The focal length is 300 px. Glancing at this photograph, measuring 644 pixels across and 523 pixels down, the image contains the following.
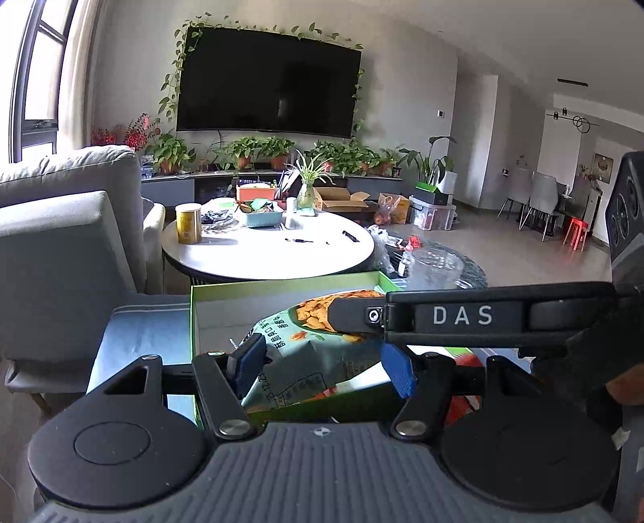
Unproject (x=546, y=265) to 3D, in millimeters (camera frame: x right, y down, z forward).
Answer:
(2345, -47, 2502)

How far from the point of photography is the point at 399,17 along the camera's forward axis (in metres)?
2.26

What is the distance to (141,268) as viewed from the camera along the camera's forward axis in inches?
23.85

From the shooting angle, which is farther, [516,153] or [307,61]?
[516,153]

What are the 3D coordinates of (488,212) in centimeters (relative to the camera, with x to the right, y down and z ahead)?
(258.4, -89.2, 410.7)

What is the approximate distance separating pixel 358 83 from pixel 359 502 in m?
3.05

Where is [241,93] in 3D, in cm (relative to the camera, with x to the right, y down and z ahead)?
(-65.1, -143.8, 209.5)

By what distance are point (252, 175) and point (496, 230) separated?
2.96 meters

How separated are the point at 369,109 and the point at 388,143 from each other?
0.43m

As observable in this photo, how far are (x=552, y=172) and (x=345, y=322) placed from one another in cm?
586.8

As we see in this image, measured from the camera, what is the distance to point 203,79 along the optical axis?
190.3 centimetres

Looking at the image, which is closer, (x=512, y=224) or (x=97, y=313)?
(x=97, y=313)

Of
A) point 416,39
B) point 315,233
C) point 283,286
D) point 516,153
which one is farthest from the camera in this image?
point 516,153

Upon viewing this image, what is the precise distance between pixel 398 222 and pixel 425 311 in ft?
9.24

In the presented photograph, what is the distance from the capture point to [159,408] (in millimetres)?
61

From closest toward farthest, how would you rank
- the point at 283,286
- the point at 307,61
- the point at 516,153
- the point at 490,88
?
1. the point at 283,286
2. the point at 307,61
3. the point at 490,88
4. the point at 516,153

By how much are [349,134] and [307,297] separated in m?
2.64

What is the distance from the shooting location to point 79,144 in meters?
1.44

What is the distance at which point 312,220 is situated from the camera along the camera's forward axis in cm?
123.0

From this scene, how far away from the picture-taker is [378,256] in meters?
1.02

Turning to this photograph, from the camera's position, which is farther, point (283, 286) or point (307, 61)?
point (307, 61)

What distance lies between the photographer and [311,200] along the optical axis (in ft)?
4.33

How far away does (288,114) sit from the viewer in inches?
92.44
